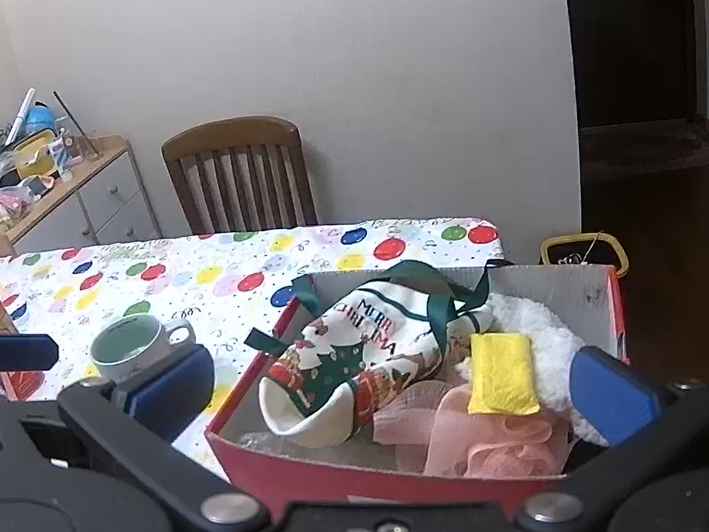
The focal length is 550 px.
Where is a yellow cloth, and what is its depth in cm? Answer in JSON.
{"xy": [502, 363], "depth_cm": 33.1}
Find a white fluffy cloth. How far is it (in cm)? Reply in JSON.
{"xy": [551, 343], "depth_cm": 34.3}
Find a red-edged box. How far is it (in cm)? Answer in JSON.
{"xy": [580, 293], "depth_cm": 43.4}
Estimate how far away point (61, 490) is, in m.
0.06
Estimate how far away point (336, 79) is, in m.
1.36
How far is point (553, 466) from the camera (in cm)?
30.9
